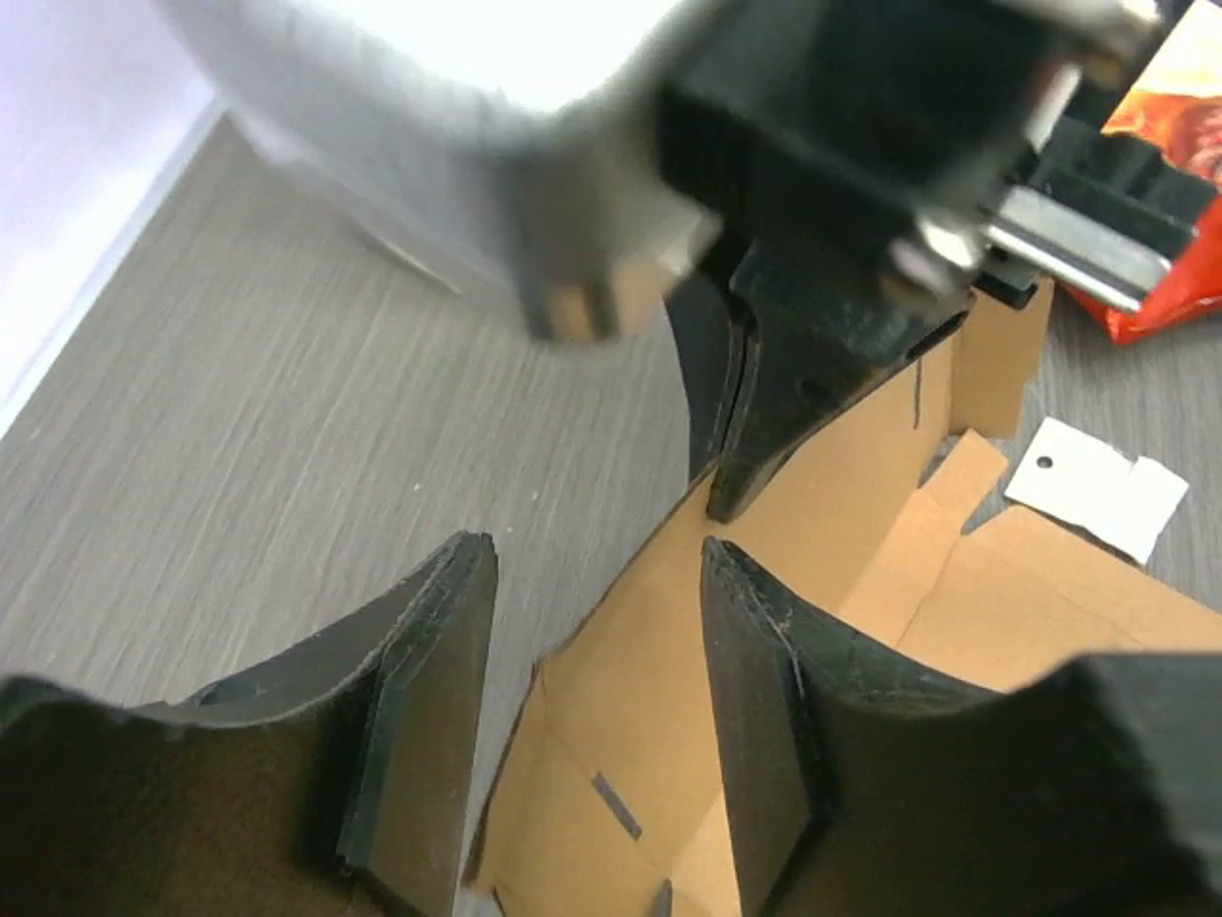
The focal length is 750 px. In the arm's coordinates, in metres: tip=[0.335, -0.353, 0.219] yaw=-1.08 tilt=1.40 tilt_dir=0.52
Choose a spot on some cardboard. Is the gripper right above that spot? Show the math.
Cardboard: pixel (604, 822)
Spot straight below the gripper: (620, 612)
Error right in the image ≈ -0.014 m
Error up in the image ≈ -0.041 m
Image right, in the arm's axes = (cos(yaw), sin(yaw)) = (cos(-1.08), sin(-1.08)) = (0.471, -0.882)
Image up, in the arm's axes = (-sin(yaw), cos(yaw)) = (0.882, 0.471)
Move = error right × image right + error up × image up = -0.014 × (0.471, -0.882) + (-0.041) × (0.882, 0.471) = (-0.043, -0.007) m
New position = tip + move = (0.335, -0.353) + (-0.043, -0.007) = (0.292, -0.360) m
Distance to move = √((-0.043)² + (-0.007)²) = 0.044 m
Lined up (within 0.02 m)? 0.044 ≥ 0.02, so no
